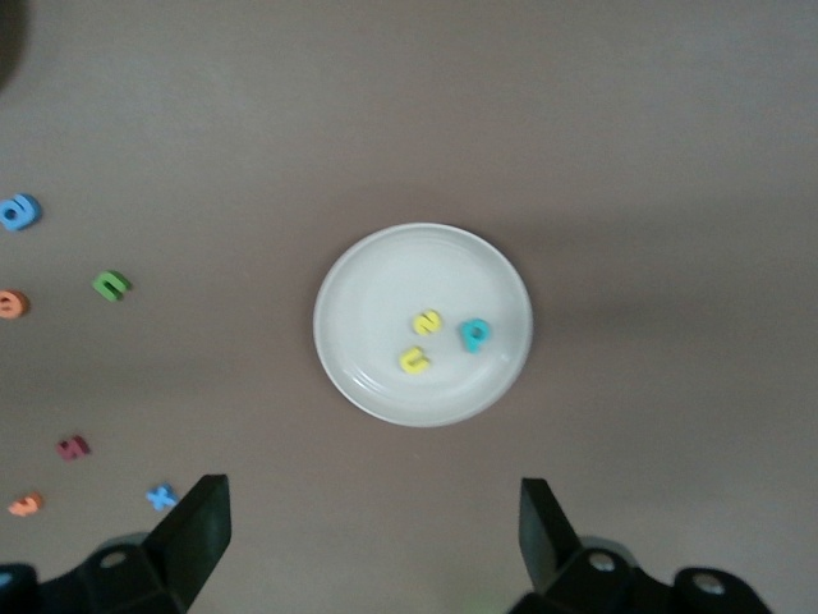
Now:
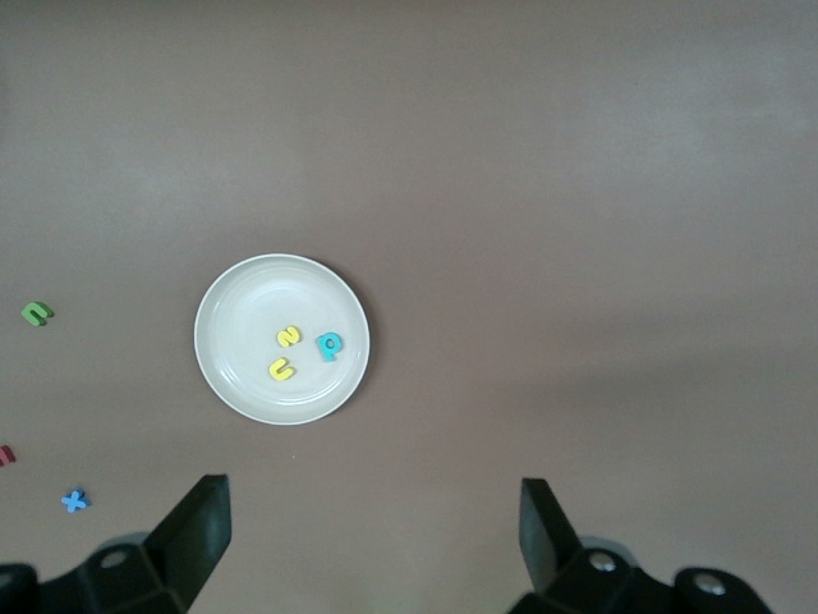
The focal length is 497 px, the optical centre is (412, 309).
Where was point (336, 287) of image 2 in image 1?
[495, 266]
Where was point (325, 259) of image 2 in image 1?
[478, 229]
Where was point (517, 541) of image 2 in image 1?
[656, 548]
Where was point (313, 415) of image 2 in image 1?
[448, 415]
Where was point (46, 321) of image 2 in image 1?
[124, 295]
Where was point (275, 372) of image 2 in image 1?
[406, 364]
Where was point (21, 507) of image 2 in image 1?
[99, 501]
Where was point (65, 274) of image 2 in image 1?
[146, 237]
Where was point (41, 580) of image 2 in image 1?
on the gripper
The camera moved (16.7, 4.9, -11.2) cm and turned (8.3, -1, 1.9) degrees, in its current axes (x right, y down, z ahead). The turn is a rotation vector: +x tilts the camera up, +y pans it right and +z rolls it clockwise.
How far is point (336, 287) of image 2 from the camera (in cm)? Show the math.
Match in image 1: (495, 266)
Lens distortion: small
Corrected for the turn = (495, 266) rotated by (-8.3, 1, -1.9) degrees = (503, 335)
Parallax in x = 503 - 336 = 167 px
Pixels from centre = 503 - 412 = 91 px
Depth = (focal length * move right - pixels from centre * move ahead) / parallax = (497 * 16.7 - 91 * (-11.2)) / 167 = (8299.9 - (-1019.2)) / 167 = 9319.1 / 167 = 55.8 cm
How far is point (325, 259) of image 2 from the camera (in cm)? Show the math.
Match in image 1: (478, 229)
Lens distortion: small
Corrected for the turn = (478, 229) rotated by (-8.3, 1, -1.9) degrees = (484, 299)
Parallax in x = 484 - 325 = 159 px
Pixels from centre = 484 - 412 = 72 px
Depth = (focal length * move right - pixels from centre * move ahead) / parallax = (497 * 16.7 - 72 * (-11.2)) / 159 = (8299.9 - (-806.4)) / 159 = 9106.3 / 159 = 57.3 cm
